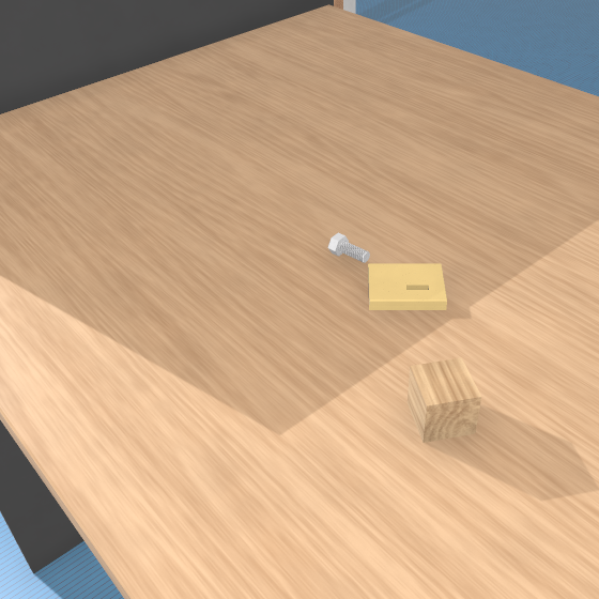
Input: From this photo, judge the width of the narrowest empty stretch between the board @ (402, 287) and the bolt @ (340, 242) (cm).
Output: ~0.9cm
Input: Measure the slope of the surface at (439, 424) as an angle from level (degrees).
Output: ~90 degrees
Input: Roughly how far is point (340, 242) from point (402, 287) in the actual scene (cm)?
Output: ~8.6cm
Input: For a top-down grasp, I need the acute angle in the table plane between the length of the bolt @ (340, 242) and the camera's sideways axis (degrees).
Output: ~41 degrees
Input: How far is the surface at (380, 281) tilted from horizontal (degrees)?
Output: ~0 degrees
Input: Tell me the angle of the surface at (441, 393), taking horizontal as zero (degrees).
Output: ~0 degrees
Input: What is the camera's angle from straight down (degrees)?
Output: ~50 degrees
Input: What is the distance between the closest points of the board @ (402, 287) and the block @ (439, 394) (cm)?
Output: ~10.1cm
